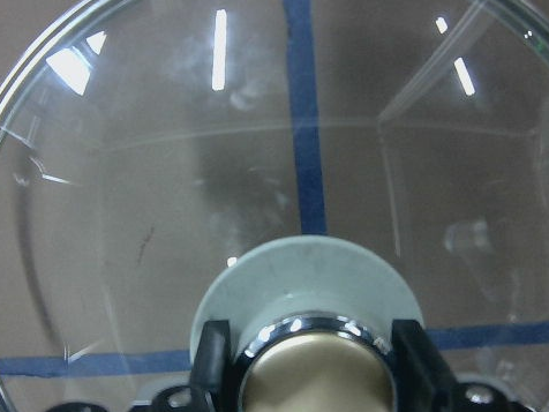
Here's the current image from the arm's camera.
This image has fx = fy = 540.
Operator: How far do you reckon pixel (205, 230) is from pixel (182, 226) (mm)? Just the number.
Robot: 9
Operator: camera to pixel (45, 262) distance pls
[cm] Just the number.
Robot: 21.0
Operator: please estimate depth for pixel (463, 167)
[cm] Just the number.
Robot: 20.4
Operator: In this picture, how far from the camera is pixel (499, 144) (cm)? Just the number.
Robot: 20.1
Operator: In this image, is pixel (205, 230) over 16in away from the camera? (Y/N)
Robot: N
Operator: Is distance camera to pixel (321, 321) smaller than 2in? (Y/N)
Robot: N
